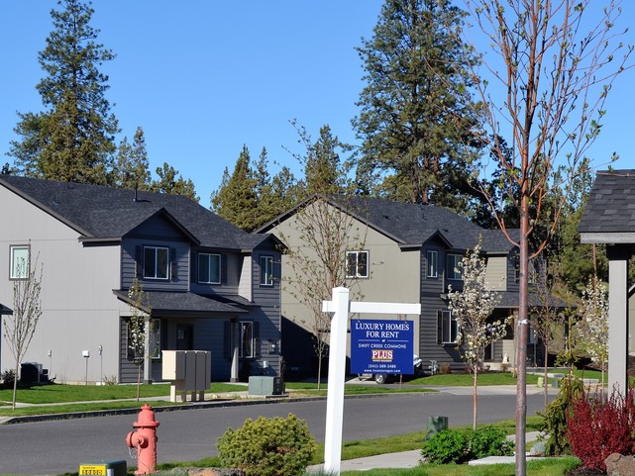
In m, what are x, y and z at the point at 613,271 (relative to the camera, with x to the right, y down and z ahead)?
(4.27, 0.48, 17.49)

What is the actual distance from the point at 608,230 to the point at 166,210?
32138 mm

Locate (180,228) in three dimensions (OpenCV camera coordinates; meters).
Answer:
(-5.28, -0.38, 47.43)

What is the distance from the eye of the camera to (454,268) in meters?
60.0

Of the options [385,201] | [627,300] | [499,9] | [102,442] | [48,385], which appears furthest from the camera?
[385,201]

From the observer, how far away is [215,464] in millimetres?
16501

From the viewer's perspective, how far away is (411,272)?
57155mm

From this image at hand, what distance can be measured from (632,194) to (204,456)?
8.41 meters

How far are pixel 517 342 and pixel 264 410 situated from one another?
82.1ft

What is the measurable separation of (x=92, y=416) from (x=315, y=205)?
15.0 meters

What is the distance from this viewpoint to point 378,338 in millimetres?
15209

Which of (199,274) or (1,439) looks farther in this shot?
(199,274)

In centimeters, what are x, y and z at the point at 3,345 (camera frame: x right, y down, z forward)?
(-1224, 422, 4789)

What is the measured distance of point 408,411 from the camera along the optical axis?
34639 mm

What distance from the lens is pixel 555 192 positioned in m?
10.7

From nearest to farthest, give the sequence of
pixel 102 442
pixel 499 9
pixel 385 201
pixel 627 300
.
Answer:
pixel 499 9, pixel 627 300, pixel 102 442, pixel 385 201

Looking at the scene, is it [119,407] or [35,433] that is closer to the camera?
[35,433]

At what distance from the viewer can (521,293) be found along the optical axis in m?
10.1

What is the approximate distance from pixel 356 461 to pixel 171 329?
29764 millimetres

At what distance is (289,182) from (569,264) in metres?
17.1

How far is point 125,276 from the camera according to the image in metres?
45.4

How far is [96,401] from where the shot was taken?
3660 cm
